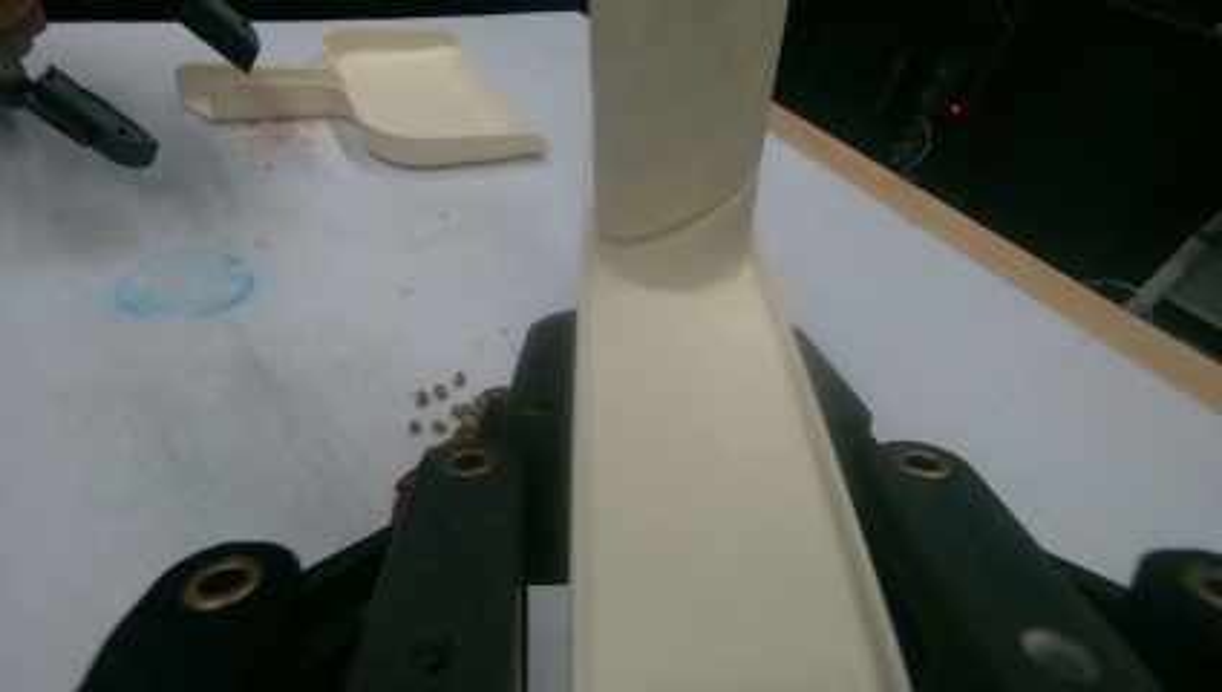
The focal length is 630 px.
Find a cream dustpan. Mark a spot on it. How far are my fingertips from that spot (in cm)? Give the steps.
Where the fingertips would meet: pixel (659, 382), depth: about 11.2 cm
Cream dustpan: pixel (396, 82), depth: about 41.9 cm
Forward = object depth - fingertip depth = 41.9 - 11.2 = 30.7 cm
Right of the fingertips: about -15.2 cm
Down from the fingertips: about -18.4 cm
Straight-line distance = sqrt(forward^2 + right^2 + down^2) = sqrt(30.7^2 + (-15.2)^2 + (-18.4)^2) = 38.9 cm
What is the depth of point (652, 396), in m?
0.082
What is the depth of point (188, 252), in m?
0.267
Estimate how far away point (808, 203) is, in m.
0.396
